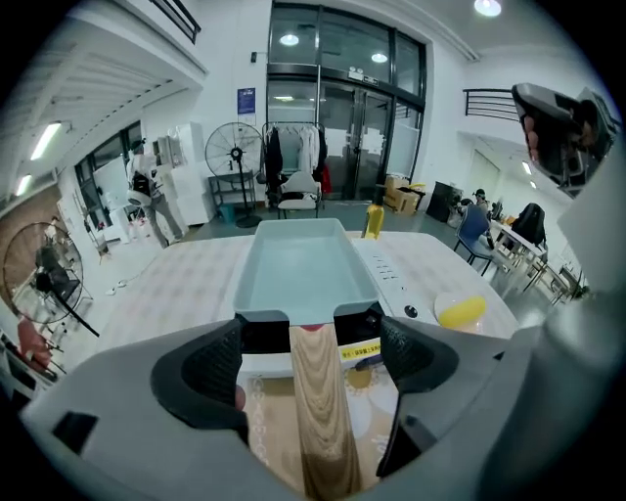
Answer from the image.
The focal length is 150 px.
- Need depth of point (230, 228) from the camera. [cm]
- Point (230, 228) sits about 226.2 cm away.
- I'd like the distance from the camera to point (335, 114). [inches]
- It's about 97.0 in away.
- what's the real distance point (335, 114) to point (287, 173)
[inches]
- About 65.0 in, straight-line.
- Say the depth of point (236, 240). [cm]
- Close to 49.7 cm.
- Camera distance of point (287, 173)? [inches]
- Roughly 118.5 in from the viewpoint.
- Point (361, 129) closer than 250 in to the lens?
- yep
